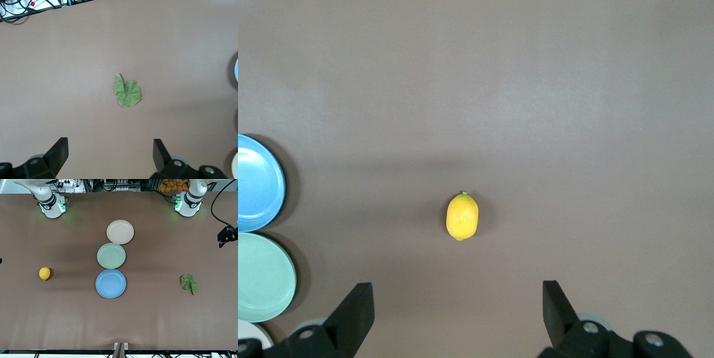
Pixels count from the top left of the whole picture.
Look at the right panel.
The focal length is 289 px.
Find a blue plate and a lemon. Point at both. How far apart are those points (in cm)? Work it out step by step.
Blue plate: pixel (253, 183), depth ≈ 57.2 cm
Lemon: pixel (462, 216), depth ≈ 52.8 cm
Offset across the image ≈ 42.6 cm
Depth offset = 57.2 − 52.8 = 4.4 cm
Straight-line distance = √(offset across the image² + depth offset²) = √(42.6² + 4.4²) = 42.8 cm
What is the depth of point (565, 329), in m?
0.113
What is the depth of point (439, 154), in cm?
56.4
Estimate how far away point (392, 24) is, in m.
0.525
